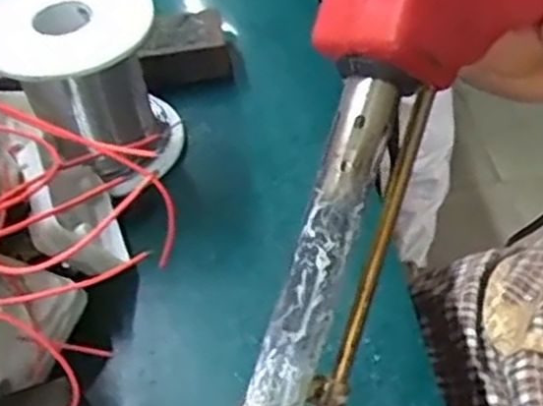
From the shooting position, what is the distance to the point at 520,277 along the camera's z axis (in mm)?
390

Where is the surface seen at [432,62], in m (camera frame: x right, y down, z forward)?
(0.034, -0.030, 0.162)

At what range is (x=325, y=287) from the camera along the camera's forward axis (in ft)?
0.540

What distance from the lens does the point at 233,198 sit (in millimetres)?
306

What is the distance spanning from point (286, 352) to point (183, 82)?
0.213 metres

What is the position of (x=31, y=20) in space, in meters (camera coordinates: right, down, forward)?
(-0.088, -0.067, 0.287)

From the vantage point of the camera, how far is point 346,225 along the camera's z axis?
16.5cm

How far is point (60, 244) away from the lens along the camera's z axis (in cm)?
25.6

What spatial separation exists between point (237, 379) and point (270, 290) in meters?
0.039

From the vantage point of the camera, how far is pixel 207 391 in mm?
248

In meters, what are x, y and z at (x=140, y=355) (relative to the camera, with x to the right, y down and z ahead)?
(-0.045, 0.052, 0.261)

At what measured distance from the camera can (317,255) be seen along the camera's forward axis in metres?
0.164

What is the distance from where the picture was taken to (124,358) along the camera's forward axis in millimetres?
260

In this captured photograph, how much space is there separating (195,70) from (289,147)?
65 mm

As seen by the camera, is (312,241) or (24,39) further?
(24,39)

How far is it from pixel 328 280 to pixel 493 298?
0.234 meters

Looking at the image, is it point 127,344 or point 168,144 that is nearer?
point 127,344

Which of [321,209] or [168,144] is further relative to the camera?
[168,144]

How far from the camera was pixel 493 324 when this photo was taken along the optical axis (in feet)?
1.186

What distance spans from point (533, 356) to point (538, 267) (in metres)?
0.089

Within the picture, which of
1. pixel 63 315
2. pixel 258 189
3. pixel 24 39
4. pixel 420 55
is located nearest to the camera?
pixel 420 55

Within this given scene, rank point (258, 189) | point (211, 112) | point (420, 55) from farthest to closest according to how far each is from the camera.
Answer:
1. point (211, 112)
2. point (258, 189)
3. point (420, 55)

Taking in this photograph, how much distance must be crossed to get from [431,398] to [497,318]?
5.45 inches
